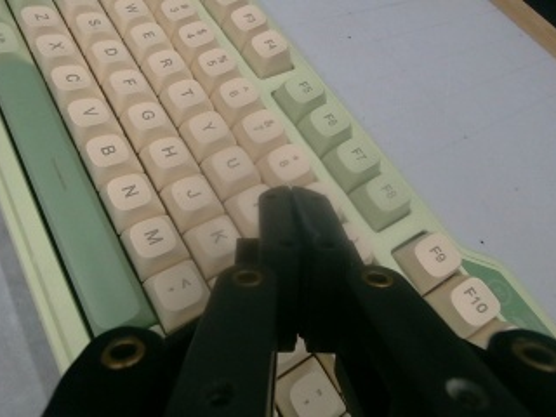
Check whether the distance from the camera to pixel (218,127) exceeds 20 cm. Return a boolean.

false

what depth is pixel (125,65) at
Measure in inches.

6.0 in

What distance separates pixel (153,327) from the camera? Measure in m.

0.111 m

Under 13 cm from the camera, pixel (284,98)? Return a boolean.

false

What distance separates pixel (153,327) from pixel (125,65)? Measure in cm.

10.7 cm

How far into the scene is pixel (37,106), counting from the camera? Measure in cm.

13.5 cm

